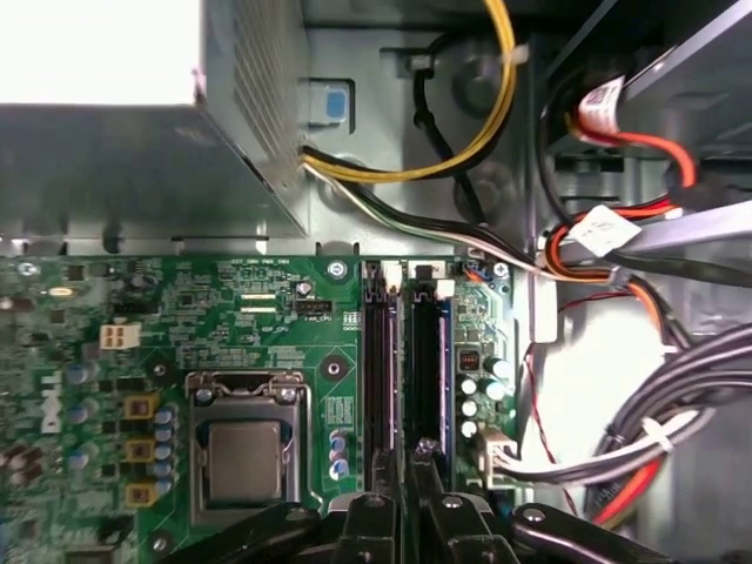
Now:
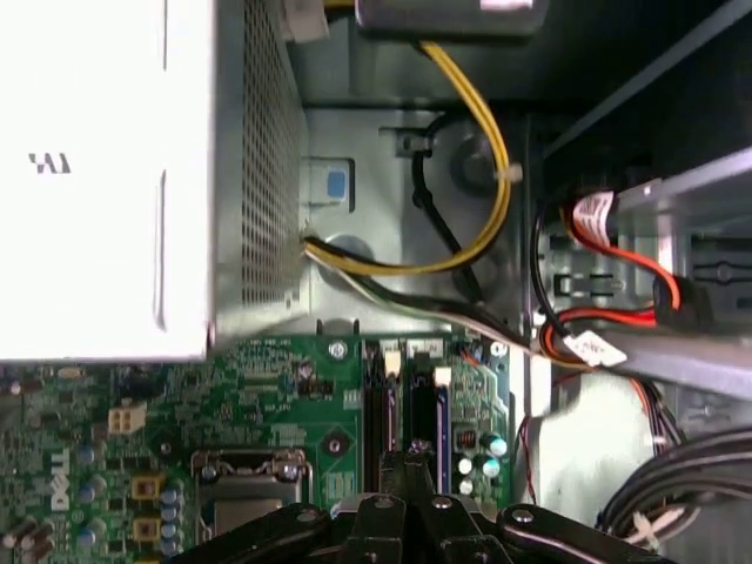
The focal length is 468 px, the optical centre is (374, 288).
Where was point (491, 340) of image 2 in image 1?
[495, 258]
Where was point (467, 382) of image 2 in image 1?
[470, 305]
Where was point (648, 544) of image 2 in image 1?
[660, 449]
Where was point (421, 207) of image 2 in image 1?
[422, 128]
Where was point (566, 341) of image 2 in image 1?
[574, 232]
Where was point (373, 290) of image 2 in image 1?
[372, 205]
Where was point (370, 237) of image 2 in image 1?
[370, 158]
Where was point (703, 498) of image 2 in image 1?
[717, 397]
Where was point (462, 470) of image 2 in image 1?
[465, 390]
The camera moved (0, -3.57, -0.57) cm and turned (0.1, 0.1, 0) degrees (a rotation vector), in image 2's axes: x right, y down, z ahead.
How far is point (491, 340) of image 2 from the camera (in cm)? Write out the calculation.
Match in image 1: (495, 258)
Lens distortion: small
Without the rotation = (495, 258) rotated by (-0.1, -0.1, 0) degrees = (494, 259)
Disparity in y = 259 − 340 = -81 px
Pixels from centre = 259 − 288 = -29 px
Depth = (focal length × move down − pixels from centre × move ahead) ÷ disparity = (468 × (-3.57) − (-29) × (-0.57)) ÷ (-81) = (-1670.76 − 16.53) ÷ (-81) = -1687.29 ÷ (-81) = 20.8 cm
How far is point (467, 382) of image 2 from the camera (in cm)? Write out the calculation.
Match in image 1: (470, 305)
Lens distortion: small
Without the rotation = (470, 305) rotated by (-0.1, -0.1, 0) degrees = (469, 306)
Disparity in y = 306 − 382 = -76 px
Pixels from centre = 306 − 288 = 18 px
Depth = (focal length × move down − pixels from centre × move ahead) ÷ disparity = (468 × (-3.57) − 18 × (-0.57)) ÷ (-76) = (-1670.76 − (-10.26)) ÷ (-76) = -1660.5 ÷ (-76) = 21.8 cm
